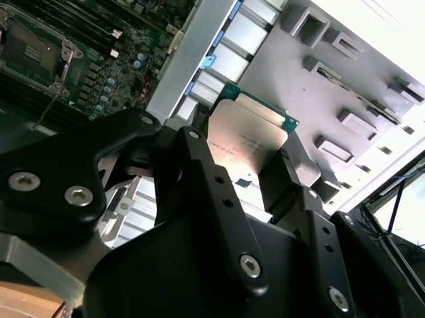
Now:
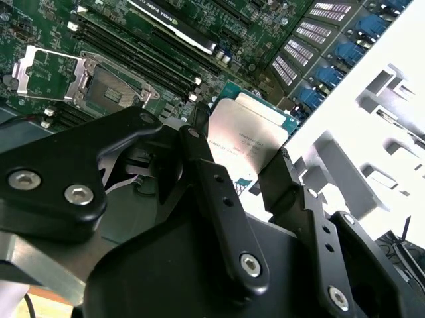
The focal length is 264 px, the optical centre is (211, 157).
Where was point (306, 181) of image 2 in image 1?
hidden
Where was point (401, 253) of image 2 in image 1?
[387, 247]
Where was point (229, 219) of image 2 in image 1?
on the gripper
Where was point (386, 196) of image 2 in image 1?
[344, 171]
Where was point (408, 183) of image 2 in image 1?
[364, 155]
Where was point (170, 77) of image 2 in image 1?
[92, 33]
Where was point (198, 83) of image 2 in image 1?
[116, 36]
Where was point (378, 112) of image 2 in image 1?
[319, 70]
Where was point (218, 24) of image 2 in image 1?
out of view
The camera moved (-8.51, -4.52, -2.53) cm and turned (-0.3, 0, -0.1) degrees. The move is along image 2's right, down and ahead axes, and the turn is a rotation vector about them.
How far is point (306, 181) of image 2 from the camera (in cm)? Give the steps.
Same point in image 1: hidden, so can't triangulate
Depth ≈ 41.0 cm
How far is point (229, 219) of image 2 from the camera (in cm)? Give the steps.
Same point in image 1: it moves with the camera, so can't triangulate
Depth ≈ 7.4 cm
